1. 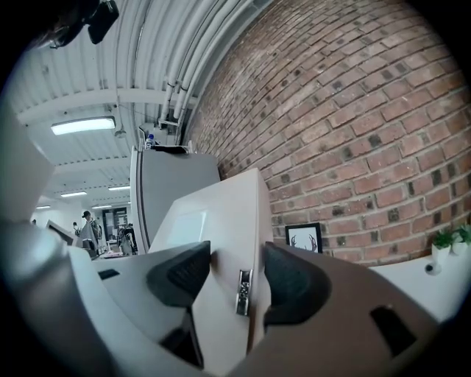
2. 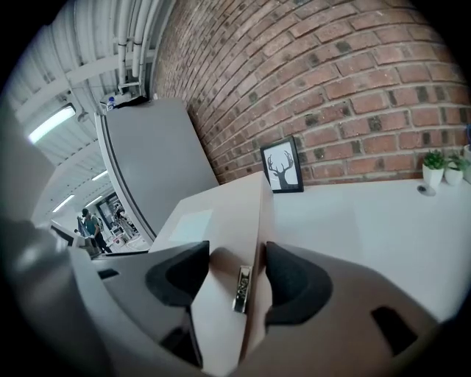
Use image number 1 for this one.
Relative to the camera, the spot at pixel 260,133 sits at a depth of 55 cm.
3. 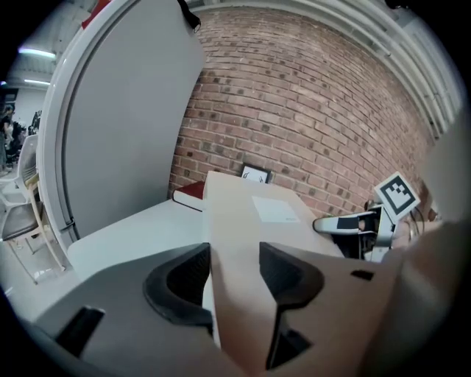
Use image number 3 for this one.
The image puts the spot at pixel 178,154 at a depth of 63 cm.
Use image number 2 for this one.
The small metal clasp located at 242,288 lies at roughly 7 cm from the camera.
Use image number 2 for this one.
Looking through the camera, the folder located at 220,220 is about 12 cm away.
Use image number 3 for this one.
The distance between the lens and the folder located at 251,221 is 13 cm.
